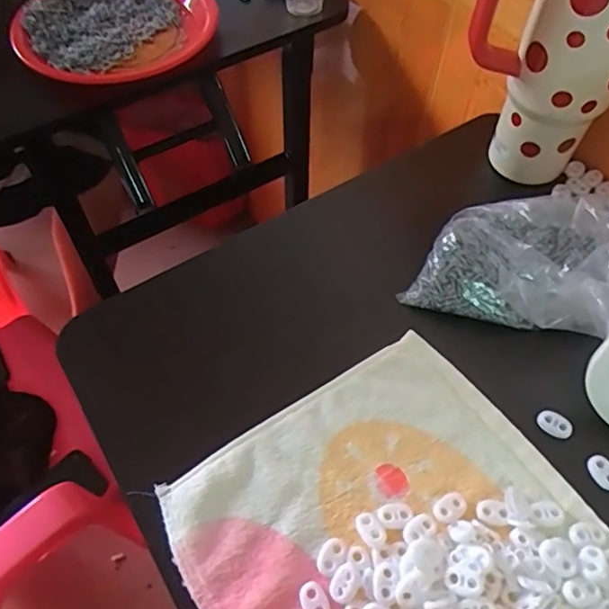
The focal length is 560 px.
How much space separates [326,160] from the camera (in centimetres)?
99.4

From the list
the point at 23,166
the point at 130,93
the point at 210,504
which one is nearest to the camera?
the point at 210,504

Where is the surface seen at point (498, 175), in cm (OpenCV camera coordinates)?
(18.7, -12.5, 54.5)

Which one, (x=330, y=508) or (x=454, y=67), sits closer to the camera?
(x=330, y=508)

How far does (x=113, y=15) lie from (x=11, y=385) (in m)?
0.59

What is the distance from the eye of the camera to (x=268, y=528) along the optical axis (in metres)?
0.36

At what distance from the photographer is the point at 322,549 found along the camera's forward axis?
1.152 ft

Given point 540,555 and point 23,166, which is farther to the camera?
point 23,166

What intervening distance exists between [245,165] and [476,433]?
24.79 inches

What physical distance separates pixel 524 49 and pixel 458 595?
40.1cm

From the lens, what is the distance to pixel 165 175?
127.6cm

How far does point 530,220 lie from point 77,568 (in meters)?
1.01

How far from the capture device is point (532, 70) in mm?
448

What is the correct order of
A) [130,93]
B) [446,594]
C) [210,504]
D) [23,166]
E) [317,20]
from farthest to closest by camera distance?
[23,166] → [317,20] → [130,93] → [210,504] → [446,594]

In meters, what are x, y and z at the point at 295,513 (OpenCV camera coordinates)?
(-0.006, 0.133, 0.364)

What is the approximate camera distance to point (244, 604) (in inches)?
13.19

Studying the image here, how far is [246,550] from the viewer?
353mm

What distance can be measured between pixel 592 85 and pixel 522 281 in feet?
0.55

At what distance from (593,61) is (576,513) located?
32.0cm

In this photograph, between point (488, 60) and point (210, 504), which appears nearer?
point (210, 504)

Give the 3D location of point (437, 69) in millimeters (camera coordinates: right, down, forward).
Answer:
(159, -282, 669)

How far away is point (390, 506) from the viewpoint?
0.36 metres

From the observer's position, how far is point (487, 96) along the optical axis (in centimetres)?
63.5
